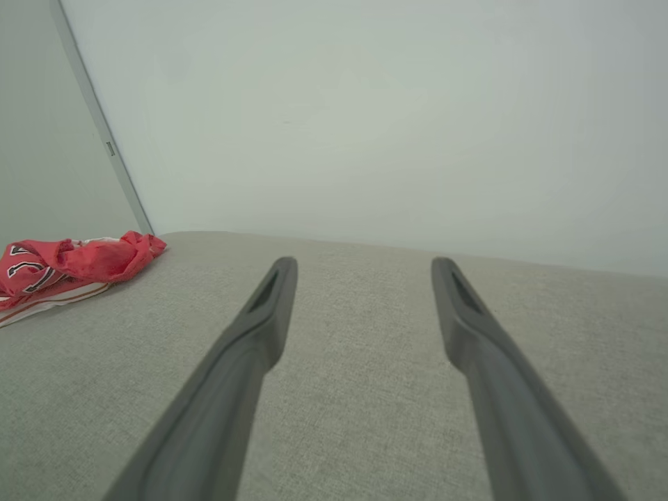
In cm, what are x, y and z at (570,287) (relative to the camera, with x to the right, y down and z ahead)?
(23.3, 3.7, 31.6)

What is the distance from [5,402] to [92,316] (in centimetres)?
12.0

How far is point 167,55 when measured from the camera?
74.0 centimetres

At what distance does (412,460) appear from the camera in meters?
0.196

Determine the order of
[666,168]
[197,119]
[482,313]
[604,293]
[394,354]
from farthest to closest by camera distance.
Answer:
1. [197,119]
2. [666,168]
3. [604,293]
4. [394,354]
5. [482,313]

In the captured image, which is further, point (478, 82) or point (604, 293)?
point (478, 82)

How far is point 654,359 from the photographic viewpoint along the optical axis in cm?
22.2

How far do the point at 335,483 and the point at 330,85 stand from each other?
581mm

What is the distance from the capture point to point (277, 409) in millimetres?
246

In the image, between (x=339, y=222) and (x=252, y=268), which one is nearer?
(x=252, y=268)

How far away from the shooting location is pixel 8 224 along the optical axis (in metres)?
0.789

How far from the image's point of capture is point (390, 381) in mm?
249

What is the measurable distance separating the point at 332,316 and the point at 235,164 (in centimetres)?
57.4

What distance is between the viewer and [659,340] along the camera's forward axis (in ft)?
0.778

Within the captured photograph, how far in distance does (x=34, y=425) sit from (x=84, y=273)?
0.199 metres

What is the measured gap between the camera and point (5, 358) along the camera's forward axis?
1.235 feet

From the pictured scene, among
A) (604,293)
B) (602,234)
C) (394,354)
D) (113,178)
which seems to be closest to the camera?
(394,354)

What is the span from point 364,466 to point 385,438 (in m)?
0.021

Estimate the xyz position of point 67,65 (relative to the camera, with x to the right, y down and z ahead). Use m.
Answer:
(-0.650, -0.451, 0.840)

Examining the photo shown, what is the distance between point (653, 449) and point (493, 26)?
0.500 m

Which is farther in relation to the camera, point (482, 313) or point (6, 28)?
point (6, 28)

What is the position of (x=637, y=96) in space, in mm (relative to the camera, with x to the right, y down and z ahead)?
(388, -198, 392)

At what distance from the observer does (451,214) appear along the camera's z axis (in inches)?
23.13
